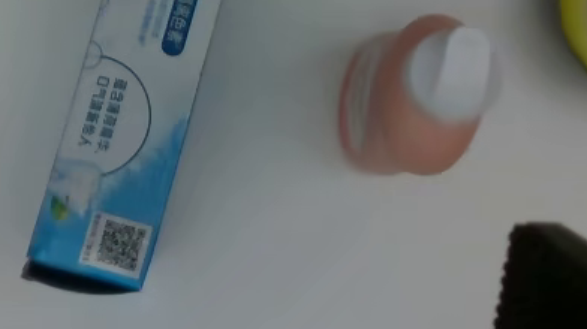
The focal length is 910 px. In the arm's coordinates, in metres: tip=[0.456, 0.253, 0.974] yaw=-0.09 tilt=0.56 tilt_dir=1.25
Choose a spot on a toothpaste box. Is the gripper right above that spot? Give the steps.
Toothpaste box: at (116, 162)
Going straight down, the gripper lands at: (117, 199)
Gap right in the image ≈ 0.000 m
Gap up in the image ≈ 0.013 m
Image right, in the arm's axes = (cos(yaw), sin(yaw)) = (cos(-0.09), sin(-0.09)) = (0.996, -0.090)
Image up, in the arm's axes = (-sin(yaw), cos(yaw)) = (0.090, 0.996)
Move = gap right · image right + gap up · image up = 0.000 · (0.996, -0.090) + 0.013 · (0.090, 0.996) = (0.001, 0.013) m
New position = tip + move = (0.456, 0.253) + (0.001, 0.013) = (0.457, 0.266) m
Length of the move = √(0.001² + 0.013²) = 0.013 m
Lined up (within 0.02 m)? 0.013 < 0.02, so yes
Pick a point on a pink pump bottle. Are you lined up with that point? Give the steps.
Pink pump bottle: at (420, 87)
Going straight down, the gripper lands at: (117, 199)
Gap right in the image ≈ 0.090 m
Gap up in the image ≈ 0.035 m
Image right, in the arm's axes = (cos(yaw), sin(yaw)) = (cos(-0.09), sin(-0.09)) = (0.996, -0.090)
Image up, in the arm's axes = (-sin(yaw), cos(yaw)) = (0.090, 0.996)
Move = gap right · image right + gap up · image up = 0.090 · (0.996, -0.090) + 0.035 · (0.090, 0.996) = (0.093, 0.027) m
New position = tip + move = (0.456, 0.253) + (0.093, 0.027) = (0.549, 0.280) m
Length of the move = √(0.093² + 0.027²) = 0.097 m
Lined up (within 0.02 m)? 0.097 ≥ 0.02, so no
